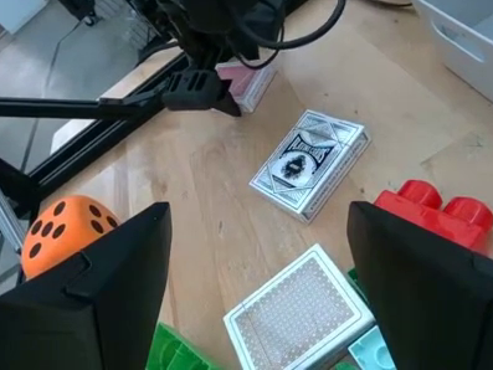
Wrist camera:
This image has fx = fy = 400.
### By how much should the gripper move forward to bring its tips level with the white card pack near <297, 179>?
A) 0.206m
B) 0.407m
A)

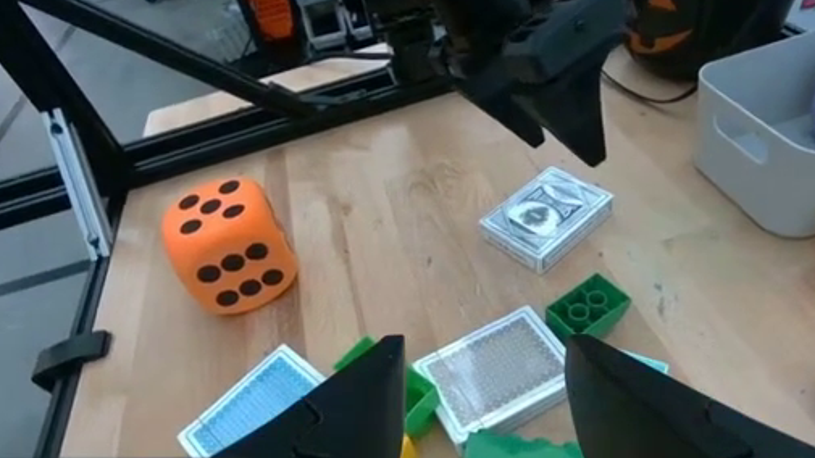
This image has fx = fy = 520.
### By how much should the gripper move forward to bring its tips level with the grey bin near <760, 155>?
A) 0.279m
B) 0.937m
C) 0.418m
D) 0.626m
A)

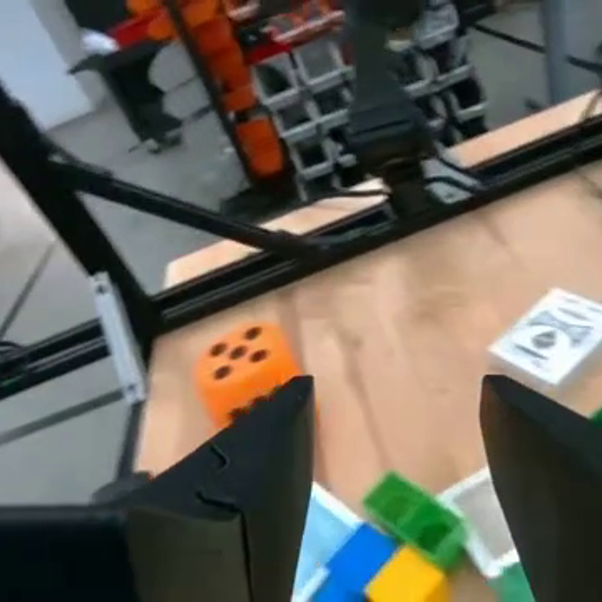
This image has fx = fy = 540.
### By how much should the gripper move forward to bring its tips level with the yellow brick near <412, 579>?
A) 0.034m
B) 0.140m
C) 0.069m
B)

